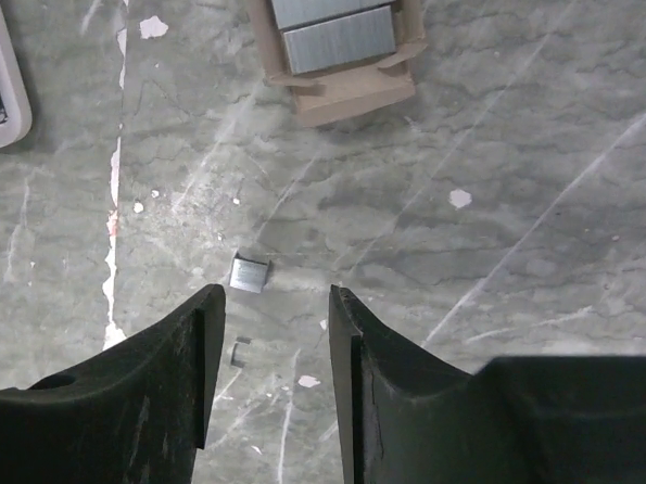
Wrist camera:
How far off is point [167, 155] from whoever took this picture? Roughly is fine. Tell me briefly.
16 cm, roughly.
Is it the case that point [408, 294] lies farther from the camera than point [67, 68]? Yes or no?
yes
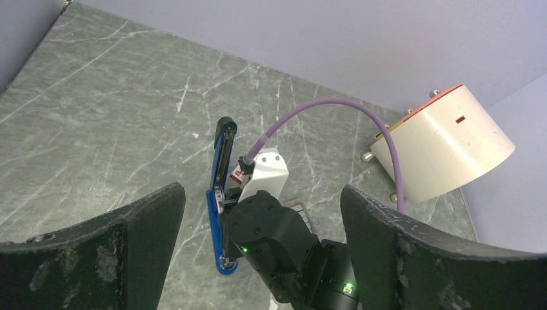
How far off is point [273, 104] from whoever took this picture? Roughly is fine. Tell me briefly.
70 cm, roughly.
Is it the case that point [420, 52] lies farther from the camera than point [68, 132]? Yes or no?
yes
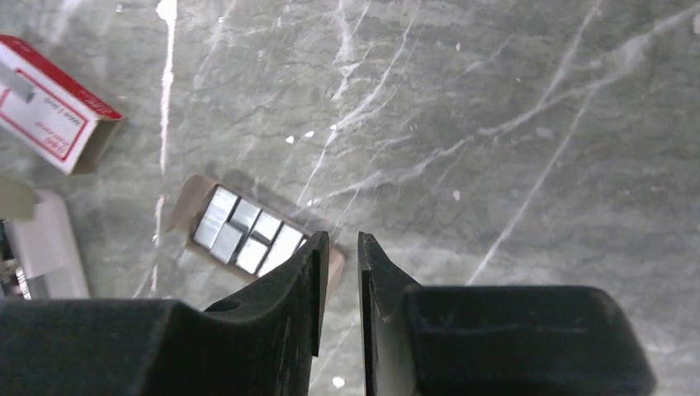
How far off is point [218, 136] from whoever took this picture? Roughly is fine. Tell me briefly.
19 cm, roughly.
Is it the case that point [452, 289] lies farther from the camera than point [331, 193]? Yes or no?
no
